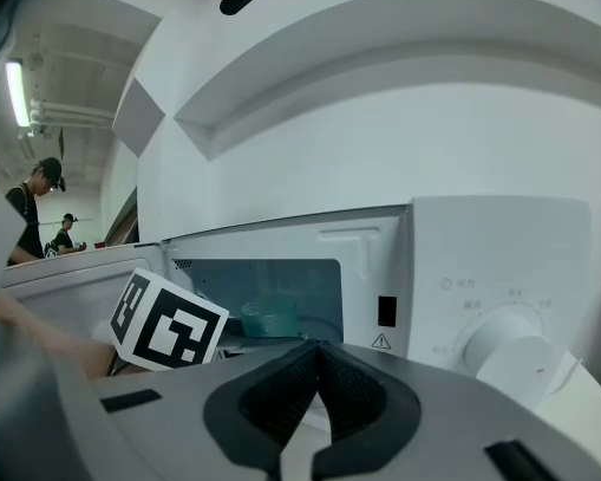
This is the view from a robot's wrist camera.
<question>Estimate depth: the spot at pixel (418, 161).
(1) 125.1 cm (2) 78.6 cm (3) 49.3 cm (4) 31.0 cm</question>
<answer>(4)</answer>
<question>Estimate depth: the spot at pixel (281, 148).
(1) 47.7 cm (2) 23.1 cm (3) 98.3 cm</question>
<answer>(1)</answer>
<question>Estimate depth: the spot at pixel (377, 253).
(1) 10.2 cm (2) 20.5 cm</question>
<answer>(1)</answer>
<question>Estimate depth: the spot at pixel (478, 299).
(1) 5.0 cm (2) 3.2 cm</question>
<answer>(1)</answer>
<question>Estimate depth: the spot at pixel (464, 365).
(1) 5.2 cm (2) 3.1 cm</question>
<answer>(1)</answer>
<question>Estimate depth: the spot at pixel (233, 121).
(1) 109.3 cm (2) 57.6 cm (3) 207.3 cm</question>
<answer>(2)</answer>
